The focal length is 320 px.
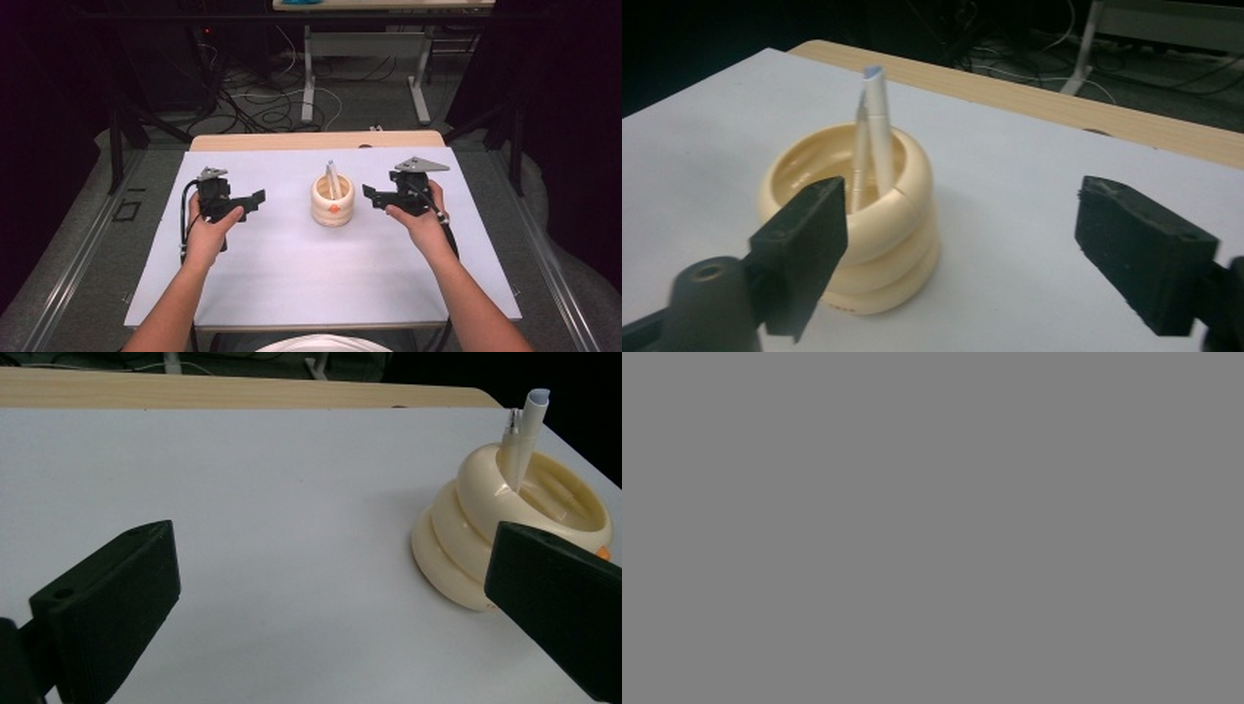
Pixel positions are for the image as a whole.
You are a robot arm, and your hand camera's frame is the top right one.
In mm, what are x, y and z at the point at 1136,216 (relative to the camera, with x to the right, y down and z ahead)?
(47, 9, 72)

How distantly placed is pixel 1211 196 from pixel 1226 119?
54.10 inches

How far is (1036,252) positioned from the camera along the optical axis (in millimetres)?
240

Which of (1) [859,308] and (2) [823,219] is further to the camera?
(1) [859,308]

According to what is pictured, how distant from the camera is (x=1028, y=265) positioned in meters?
0.234

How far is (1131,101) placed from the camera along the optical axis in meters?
1.370

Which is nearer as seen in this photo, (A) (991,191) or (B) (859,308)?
(B) (859,308)

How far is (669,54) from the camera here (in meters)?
0.827

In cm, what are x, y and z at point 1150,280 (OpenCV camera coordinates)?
(4.8, 2.3, 6.9)

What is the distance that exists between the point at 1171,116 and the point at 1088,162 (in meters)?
1.295

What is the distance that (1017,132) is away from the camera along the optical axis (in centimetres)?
34.3

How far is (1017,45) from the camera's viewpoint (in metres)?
1.540

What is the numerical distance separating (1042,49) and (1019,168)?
64.77 inches

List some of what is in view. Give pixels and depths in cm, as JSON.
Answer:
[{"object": "holder", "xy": [864, 220], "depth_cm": 15.3}]

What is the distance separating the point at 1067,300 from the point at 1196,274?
0.552ft

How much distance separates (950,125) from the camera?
1.185 ft

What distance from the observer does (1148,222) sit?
0.228 ft

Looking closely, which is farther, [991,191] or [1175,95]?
[1175,95]
